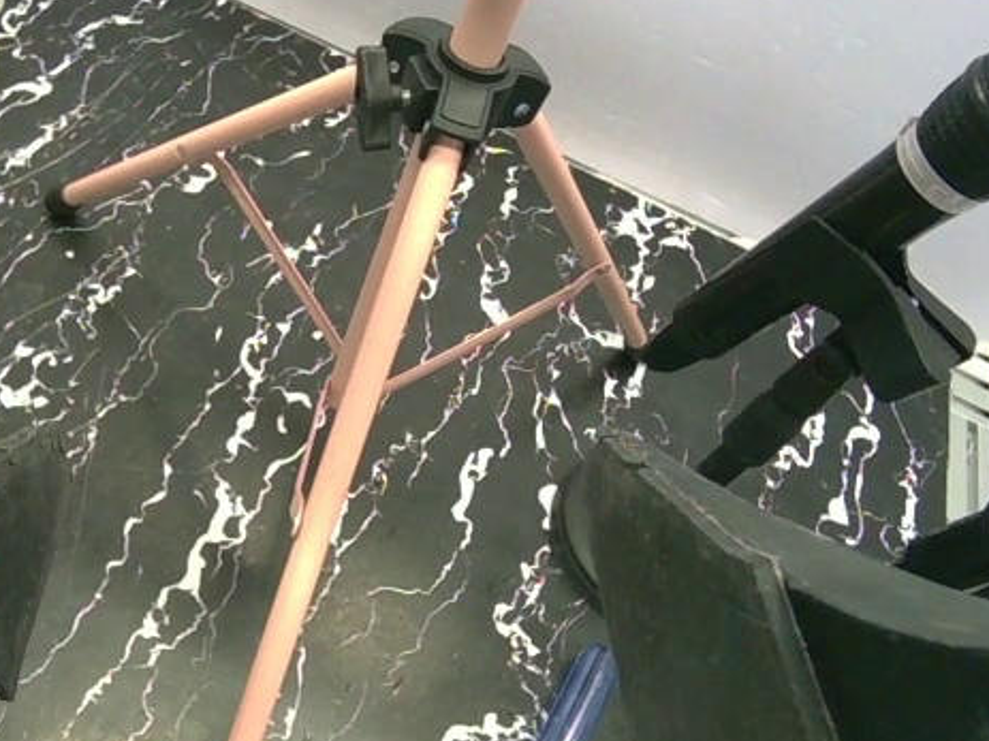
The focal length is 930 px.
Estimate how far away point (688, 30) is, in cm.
63.7
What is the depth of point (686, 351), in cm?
43.3
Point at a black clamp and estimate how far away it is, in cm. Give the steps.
Position in the image: (419, 88)
Edges: (356, 86), (546, 77)
Size in pixels = √((546 - 356)² + (86 - 77)²) = 190 px
Physical size ≈ 7.0 cm
Depth = focal length · physical size / size in pixels = 930 · 7.0 / 190 = 34.3 cm
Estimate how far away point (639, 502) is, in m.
0.120
